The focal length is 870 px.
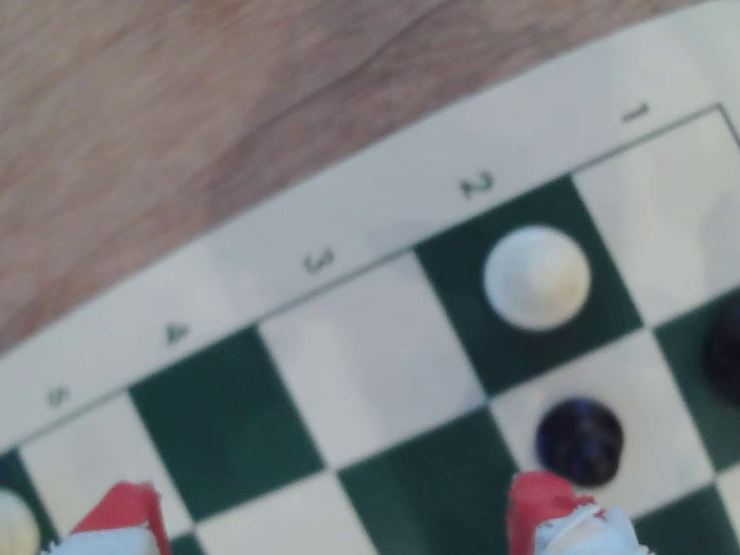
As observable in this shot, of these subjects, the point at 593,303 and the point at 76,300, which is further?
the point at 76,300

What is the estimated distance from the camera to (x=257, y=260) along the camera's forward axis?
0.620 ft

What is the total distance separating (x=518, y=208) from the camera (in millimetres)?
179

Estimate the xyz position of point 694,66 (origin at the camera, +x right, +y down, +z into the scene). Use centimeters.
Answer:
(6.9, -4.7, 17.3)

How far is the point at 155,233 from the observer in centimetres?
19.4

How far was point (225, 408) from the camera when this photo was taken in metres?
0.190

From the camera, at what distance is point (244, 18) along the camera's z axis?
0.627 feet

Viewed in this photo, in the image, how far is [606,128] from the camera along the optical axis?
0.176 meters

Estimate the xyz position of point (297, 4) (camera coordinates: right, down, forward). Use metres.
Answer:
(-0.017, -0.063, 0.189)

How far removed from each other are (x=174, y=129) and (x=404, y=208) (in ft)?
0.188

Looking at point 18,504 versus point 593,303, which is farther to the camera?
point 18,504

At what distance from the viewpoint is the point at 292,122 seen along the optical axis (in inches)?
7.43

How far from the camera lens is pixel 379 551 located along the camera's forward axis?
0.603 ft

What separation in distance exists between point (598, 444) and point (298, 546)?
0.071 metres

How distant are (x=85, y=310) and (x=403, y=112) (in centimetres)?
8.8

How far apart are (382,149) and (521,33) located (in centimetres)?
4.0

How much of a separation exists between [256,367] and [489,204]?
62 mm

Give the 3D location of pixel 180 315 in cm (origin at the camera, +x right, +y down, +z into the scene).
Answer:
(-4.3, 0.8, 19.2)

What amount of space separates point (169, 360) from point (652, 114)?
0.120 m

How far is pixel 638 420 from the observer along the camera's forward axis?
0.572 feet
